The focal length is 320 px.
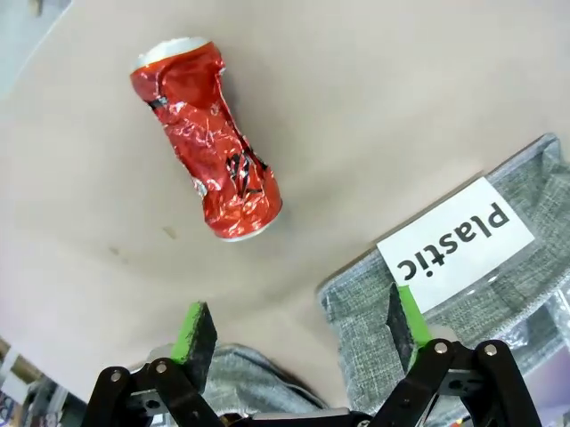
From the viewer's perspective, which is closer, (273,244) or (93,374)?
(273,244)

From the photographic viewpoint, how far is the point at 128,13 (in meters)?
0.169

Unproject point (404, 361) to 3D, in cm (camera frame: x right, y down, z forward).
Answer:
(4.6, 5.5, 11.0)

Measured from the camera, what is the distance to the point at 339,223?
0.838ft

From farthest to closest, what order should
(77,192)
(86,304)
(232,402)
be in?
(86,304) → (232,402) → (77,192)

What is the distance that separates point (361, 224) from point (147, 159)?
0.174 metres

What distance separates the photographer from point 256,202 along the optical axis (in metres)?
0.193

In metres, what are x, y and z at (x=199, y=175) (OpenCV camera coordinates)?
(-0.053, -0.027, 0.194)

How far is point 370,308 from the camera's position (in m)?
0.244

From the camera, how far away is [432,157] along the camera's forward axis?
23.1cm

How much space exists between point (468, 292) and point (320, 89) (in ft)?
0.568

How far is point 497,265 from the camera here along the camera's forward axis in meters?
0.192

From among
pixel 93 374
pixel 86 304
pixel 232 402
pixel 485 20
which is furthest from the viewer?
pixel 93 374

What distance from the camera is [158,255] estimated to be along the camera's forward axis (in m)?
0.262

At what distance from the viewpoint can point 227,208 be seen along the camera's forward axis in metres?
0.195

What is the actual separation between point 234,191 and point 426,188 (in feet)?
0.505

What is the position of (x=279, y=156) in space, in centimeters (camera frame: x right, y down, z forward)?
(-0.4, -4.4, 22.7)

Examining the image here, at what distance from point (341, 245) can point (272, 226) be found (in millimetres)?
60

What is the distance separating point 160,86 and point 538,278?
259 mm

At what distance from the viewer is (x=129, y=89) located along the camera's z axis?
0.195 metres

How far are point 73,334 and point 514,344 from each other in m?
0.537

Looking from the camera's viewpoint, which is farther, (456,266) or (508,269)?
(456,266)

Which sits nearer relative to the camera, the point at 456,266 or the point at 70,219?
the point at 456,266
